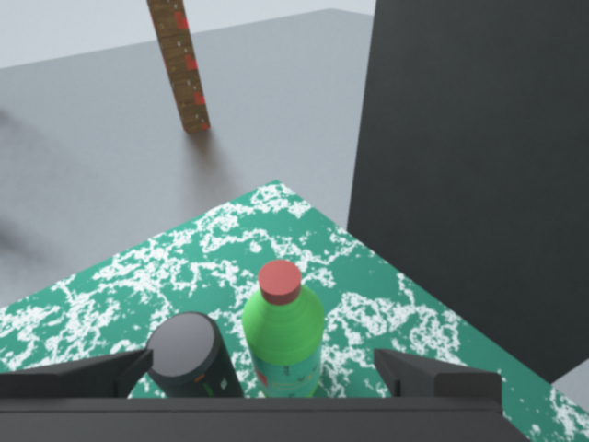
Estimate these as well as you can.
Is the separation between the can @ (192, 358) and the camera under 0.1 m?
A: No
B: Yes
A
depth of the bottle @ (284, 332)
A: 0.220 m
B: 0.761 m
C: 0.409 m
A
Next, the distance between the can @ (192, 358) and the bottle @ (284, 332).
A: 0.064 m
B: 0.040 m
A
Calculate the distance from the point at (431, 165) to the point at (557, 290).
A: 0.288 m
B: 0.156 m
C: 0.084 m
A
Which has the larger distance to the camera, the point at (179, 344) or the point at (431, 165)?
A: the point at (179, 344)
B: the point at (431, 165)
B
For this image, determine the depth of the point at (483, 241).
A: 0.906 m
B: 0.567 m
B
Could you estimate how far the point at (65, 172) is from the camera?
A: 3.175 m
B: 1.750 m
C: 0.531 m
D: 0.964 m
B
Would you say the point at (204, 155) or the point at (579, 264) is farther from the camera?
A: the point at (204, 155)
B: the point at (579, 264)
A
